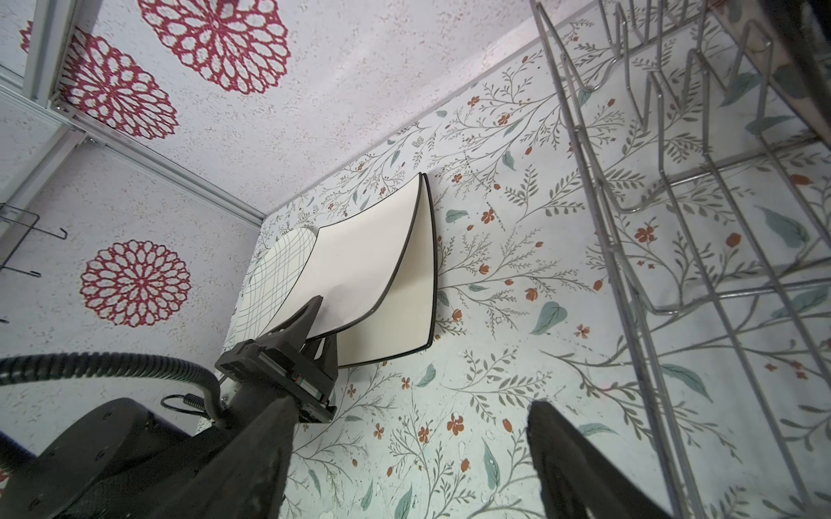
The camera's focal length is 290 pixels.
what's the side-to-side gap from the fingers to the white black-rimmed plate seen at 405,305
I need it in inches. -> 0.2 inches to the left or so.
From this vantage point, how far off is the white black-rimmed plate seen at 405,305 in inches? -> Its depth is about 13.9 inches.
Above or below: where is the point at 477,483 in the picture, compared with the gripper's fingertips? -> In the picture, the point at 477,483 is below the gripper's fingertips.
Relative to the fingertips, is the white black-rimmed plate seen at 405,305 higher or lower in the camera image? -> The white black-rimmed plate seen at 405,305 is higher in the camera image.
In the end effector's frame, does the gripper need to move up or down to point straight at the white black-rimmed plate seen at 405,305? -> It's down in the gripper's frame.
